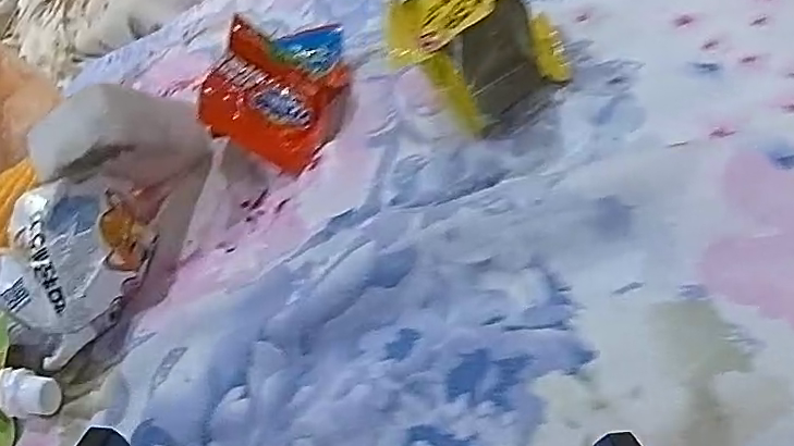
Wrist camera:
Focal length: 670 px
Which way, rightward or leftward in the camera's view, must the yellow packet located at [477, 45] be slid to knock into the red packet located at [277, 90]? leftward
Would denying that the red packet located at [277, 90] is to the right of the yellow packet located at [477, 45] be a mistake? no
